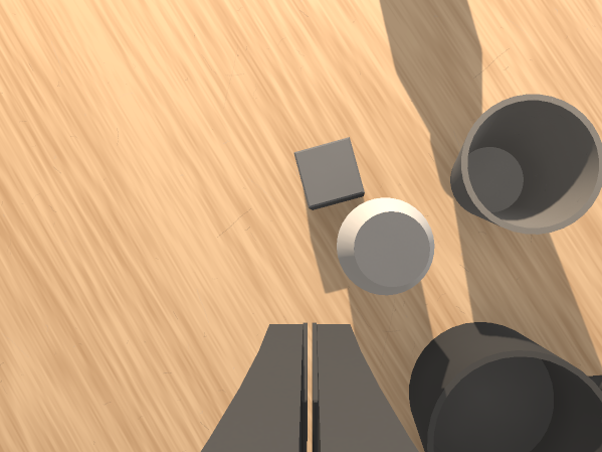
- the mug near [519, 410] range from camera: 33.2 centimeters
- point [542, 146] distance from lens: 29.8 centimeters
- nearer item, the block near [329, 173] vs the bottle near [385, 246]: the bottle
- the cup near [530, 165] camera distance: 32.1 centimeters
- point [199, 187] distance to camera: 35.6 centimeters
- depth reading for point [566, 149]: 27.8 centimeters
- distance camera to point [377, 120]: 34.6 centimeters
